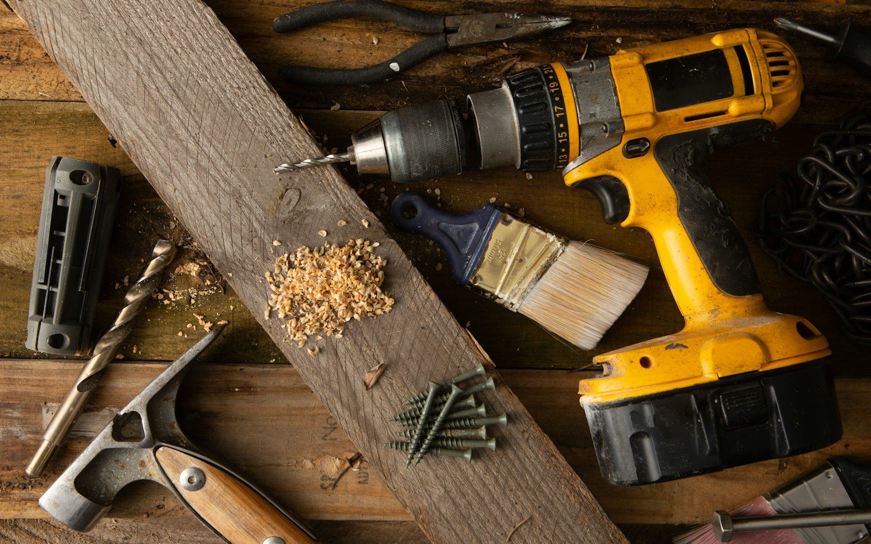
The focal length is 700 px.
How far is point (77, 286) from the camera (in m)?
0.40
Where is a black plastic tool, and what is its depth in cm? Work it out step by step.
Pixel: (69, 254)
Edges: (56, 353), (85, 162)
Size in the image = sqrt((85 - 56)^2 + (353 - 162)^2) = 193 px
Real size ≈ 11.2 cm
Depth = focal length * real size / size in the image = 700 * 11.2 / 193 = 40.6 cm
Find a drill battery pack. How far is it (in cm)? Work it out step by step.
Pixel: (715, 424)
Edges: (596, 448), (835, 401)
Size in the image = sqrt((835 - 596)^2 + (448 - 401)^2) = 244 px
Real size ≈ 12.8 cm
Depth = focal length * real size / size in the image = 700 * 12.8 / 244 = 36.7 cm
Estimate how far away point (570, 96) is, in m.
0.37
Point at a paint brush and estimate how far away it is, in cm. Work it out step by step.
Pixel: (529, 266)
Edges: (391, 207), (625, 308)
Size in the image = sqrt((625 - 391)^2 + (308 - 207)^2) = 255 px
Real size ≈ 15.4 cm
Depth = focal length * real size / size in the image = 700 * 15.4 / 255 = 42.3 cm
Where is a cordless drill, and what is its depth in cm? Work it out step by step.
Pixel: (693, 233)
Edges: (554, 63), (776, 455)
Size in the image = sqrt((776 - 554)^2 + (455 - 63)^2) = 450 px
Real size ≈ 24.2 cm
Depth = focal length * real size / size in the image = 700 * 24.2 / 450 = 37.6 cm
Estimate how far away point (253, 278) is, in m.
0.40
